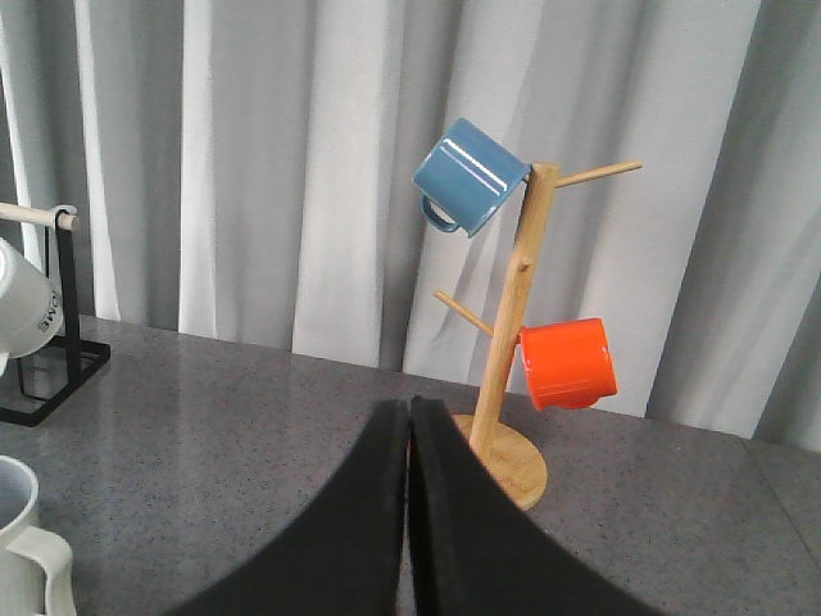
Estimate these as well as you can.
> Quick check: the cup at (468,173) wider than 4.6 inches? Write 1 for yes and 0 for no.
0
> From this vantage point, how far off is the cup at (468,173) (inches)? Leave out the unit.
18.5
